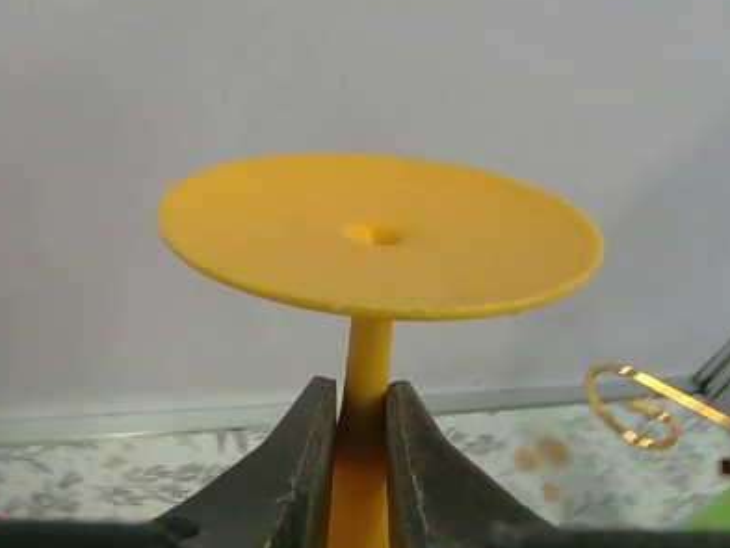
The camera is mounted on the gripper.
I want to know how far the point at (x=524, y=444) is from the camera. 0.721 m
Looking at this photo, what's the depth of the point at (x=595, y=71)? 0.516 m
In this picture, how far from the camera is the point at (x=526, y=38)? 0.477 m
How far into the scene is the point at (x=430, y=502), counting from the camera? 0.084 m
Compute the depth of the point at (x=632, y=45) in camera coordinates. 0.510 m
Find the depth of the point at (x=372, y=277). 0.103 m
What's the depth to the point at (x=467, y=184)? 0.138 m
